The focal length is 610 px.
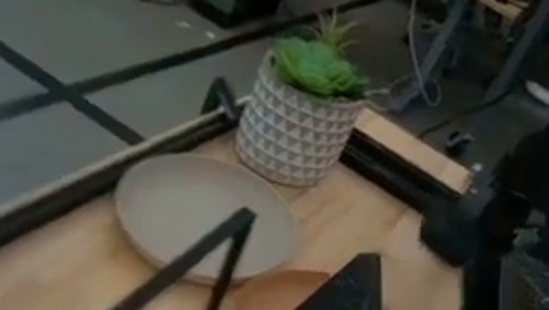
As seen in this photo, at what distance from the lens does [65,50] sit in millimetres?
2475

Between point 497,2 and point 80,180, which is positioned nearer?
point 80,180

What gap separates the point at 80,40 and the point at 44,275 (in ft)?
7.034

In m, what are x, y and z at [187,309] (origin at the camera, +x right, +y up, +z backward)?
(-0.076, -0.140, -0.573)

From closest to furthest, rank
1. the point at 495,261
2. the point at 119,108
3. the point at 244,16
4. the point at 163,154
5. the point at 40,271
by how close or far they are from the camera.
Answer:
the point at 495,261
the point at 40,271
the point at 163,154
the point at 119,108
the point at 244,16

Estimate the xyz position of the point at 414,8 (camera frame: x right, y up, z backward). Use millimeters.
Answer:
(971, 1015, -4175)

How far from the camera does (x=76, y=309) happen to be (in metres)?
0.540

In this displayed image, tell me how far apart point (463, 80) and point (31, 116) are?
2.397m

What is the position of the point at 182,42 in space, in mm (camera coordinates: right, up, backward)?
(-386, 490, -2830)

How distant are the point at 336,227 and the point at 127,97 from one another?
5.727 feet

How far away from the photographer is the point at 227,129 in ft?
2.706

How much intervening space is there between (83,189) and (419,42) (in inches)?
133.75

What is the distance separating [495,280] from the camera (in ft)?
1.189

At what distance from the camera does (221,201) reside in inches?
27.99

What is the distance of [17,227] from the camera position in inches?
22.85

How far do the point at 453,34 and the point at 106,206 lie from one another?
2.845 m

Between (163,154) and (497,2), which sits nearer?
(163,154)

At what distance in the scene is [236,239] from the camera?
0.423m

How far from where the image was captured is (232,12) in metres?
3.080

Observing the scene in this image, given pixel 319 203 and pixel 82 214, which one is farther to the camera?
pixel 319 203

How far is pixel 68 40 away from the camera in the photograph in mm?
2537

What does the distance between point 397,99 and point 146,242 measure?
102.00 inches

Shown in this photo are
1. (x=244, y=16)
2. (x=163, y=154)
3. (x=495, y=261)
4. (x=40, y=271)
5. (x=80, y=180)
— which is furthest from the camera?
(x=244, y=16)
